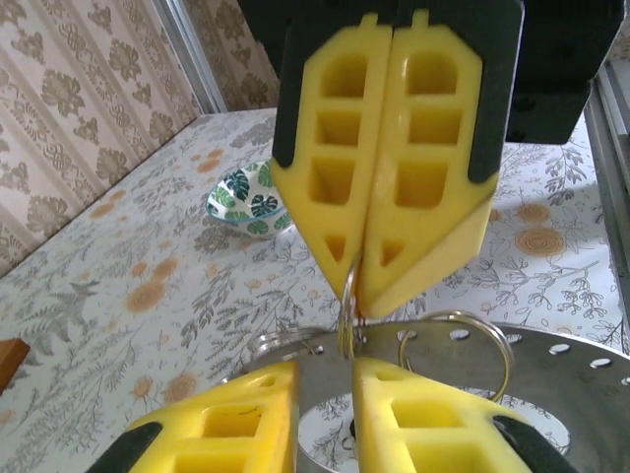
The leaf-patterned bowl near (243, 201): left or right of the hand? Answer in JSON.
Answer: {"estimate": "left"}
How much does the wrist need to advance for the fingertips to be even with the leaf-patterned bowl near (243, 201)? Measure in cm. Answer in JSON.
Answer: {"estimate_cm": 37.6}
